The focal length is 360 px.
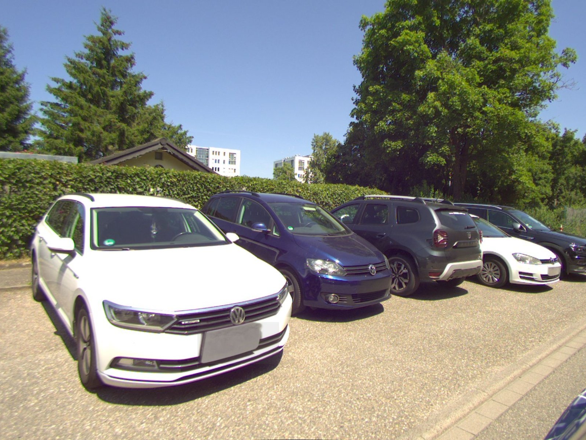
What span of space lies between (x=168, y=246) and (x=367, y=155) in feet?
54.3

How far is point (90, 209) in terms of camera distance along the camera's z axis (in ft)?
12.5

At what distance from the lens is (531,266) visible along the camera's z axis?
22.9 ft

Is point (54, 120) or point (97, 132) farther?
point (54, 120)

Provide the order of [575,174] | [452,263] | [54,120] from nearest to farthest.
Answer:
[452,263]
[54,120]
[575,174]

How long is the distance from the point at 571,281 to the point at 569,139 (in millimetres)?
55149

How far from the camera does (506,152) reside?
1816cm

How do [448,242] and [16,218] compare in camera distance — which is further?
[16,218]

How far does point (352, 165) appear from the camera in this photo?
2473 cm

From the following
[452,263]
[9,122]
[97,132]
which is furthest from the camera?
[9,122]

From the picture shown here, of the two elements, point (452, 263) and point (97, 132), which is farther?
point (97, 132)

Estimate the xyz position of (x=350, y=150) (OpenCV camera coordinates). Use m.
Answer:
(4.03, -4.65, 25.29)

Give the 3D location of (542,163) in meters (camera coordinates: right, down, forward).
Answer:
(33.91, -7.39, 48.86)

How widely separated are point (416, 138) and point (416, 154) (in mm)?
4054

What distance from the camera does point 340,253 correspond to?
4.73 m

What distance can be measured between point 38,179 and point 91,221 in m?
4.41

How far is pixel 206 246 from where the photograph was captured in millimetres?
3720

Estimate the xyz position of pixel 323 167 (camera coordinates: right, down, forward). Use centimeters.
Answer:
(226, -364, 2634)

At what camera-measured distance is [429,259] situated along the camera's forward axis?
18.9ft

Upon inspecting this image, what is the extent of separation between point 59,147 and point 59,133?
745 mm

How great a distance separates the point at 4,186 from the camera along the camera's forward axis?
6747mm

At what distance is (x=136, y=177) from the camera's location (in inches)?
319

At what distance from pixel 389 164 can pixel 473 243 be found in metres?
13.8
